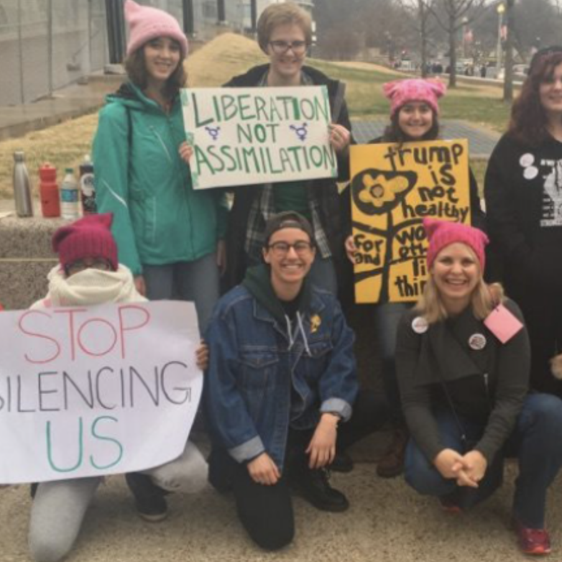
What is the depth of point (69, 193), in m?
4.102
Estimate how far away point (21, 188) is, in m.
4.137
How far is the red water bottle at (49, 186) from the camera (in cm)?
415.2
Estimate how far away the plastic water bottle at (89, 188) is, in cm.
399.8
